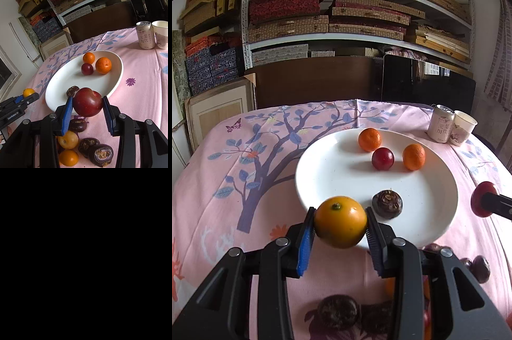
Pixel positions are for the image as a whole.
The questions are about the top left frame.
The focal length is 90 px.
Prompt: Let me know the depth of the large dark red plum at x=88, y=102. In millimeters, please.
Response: Around 106 mm.

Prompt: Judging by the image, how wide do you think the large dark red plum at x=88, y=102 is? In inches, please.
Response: Probably around 1.5 in.

